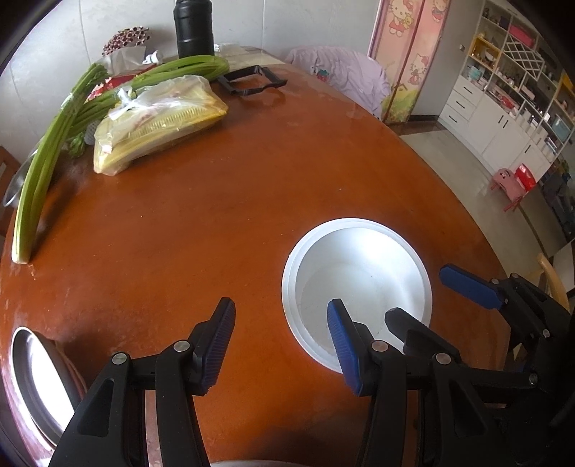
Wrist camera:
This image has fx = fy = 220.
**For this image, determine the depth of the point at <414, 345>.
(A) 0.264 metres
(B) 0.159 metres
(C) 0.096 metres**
C

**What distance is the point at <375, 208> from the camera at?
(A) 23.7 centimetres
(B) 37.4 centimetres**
A

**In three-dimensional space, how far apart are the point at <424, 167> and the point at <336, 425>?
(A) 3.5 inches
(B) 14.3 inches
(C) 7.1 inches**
B

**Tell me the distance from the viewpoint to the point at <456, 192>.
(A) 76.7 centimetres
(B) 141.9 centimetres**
B

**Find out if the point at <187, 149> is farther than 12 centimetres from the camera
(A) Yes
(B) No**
A

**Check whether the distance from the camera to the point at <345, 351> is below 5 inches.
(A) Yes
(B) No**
A

